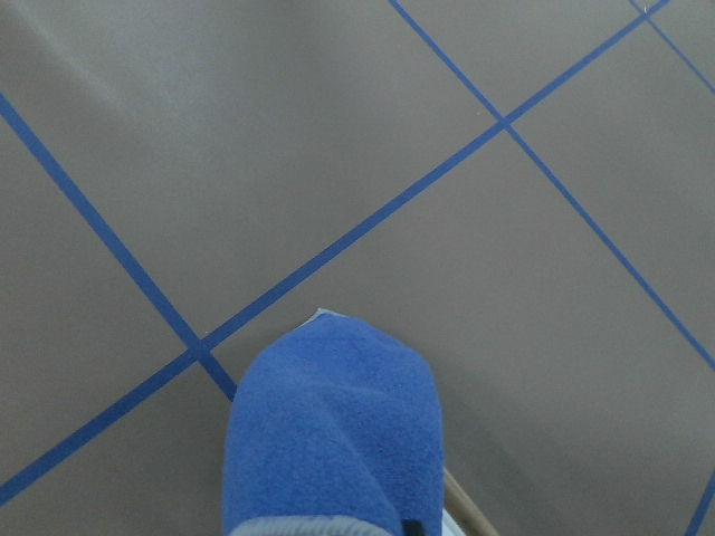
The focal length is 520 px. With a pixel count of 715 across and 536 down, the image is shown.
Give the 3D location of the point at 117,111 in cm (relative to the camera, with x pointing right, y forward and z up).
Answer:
(-19.2, 41.6, 12.8)

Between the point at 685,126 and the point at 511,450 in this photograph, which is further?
the point at 685,126

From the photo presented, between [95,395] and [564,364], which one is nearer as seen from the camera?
[95,395]

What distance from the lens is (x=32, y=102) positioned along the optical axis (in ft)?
1.29

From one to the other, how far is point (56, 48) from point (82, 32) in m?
0.03

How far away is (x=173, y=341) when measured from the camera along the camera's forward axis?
368mm

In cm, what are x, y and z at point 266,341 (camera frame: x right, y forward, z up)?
(-6.9, 39.1, -5.3)

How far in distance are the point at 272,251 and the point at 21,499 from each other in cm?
22.9

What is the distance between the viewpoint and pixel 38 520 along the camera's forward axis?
304 millimetres

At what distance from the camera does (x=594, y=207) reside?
57.2cm

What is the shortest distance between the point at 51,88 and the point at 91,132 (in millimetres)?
47

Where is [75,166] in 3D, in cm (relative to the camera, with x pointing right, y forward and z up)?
(-21.1, 38.7, 7.8)

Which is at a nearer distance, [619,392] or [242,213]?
[242,213]

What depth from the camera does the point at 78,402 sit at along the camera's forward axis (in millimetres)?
334

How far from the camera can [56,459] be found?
1.045ft

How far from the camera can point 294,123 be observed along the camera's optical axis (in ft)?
1.55

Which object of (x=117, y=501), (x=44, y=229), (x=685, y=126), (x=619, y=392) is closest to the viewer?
(x=117, y=501)

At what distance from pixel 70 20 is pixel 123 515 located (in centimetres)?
38.7

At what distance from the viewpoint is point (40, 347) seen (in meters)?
0.34

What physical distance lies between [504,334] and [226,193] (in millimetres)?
272

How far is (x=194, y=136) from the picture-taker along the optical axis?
431 mm

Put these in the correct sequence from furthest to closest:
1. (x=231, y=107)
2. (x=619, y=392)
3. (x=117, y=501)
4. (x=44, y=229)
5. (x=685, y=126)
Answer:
(x=685, y=126)
(x=619, y=392)
(x=231, y=107)
(x=44, y=229)
(x=117, y=501)

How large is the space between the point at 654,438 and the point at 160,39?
57.7 cm
